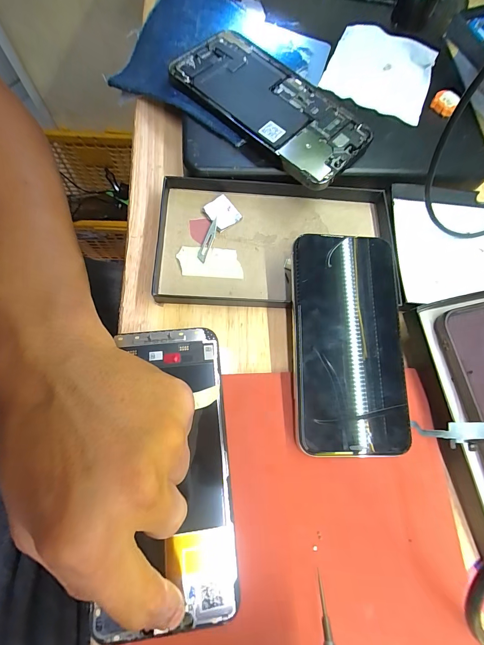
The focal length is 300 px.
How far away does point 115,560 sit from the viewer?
10.5 cm

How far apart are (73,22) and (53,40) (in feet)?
0.162

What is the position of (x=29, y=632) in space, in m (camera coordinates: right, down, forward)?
(-0.205, 0.299, 0.287)

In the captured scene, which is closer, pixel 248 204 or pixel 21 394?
pixel 21 394

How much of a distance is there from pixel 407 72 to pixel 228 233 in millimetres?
226

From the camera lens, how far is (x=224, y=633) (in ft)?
0.502

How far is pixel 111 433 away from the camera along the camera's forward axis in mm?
120

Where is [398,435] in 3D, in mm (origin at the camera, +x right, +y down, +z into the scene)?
(93, 68, 178)

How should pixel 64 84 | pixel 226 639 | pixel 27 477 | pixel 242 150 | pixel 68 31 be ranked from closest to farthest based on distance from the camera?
pixel 27 477 → pixel 226 639 → pixel 242 150 → pixel 68 31 → pixel 64 84

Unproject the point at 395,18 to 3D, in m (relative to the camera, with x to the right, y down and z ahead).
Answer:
(0.147, -0.290, 0.284)

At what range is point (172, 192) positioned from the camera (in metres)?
0.235

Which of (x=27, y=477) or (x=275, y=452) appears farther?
(x=275, y=452)

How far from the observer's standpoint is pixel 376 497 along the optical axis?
0.176 m

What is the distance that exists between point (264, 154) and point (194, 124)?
64 millimetres

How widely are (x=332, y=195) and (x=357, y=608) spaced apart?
0.267 metres

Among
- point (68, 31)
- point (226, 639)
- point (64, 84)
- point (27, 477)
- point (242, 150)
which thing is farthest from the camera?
point (64, 84)

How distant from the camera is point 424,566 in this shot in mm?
167

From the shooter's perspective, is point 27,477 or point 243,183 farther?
point 243,183

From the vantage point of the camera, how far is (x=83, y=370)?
0.136 meters

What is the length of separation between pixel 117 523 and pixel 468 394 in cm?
21.0

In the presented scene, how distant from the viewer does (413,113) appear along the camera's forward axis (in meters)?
0.297

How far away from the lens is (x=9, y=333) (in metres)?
0.138

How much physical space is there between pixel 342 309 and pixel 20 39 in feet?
2.339
